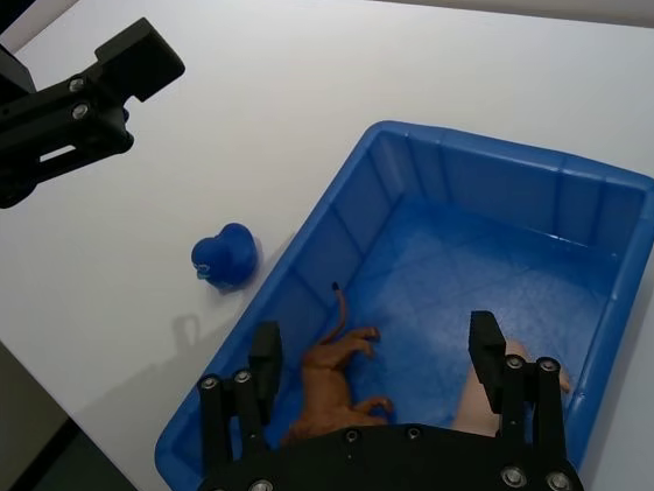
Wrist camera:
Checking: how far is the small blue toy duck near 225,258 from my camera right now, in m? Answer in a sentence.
From where the picture was taken, the small blue toy duck near 225,258 is about 0.341 m away.
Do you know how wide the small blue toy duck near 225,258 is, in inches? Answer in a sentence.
From the image, the width of the small blue toy duck near 225,258 is estimated at 1.8 in.
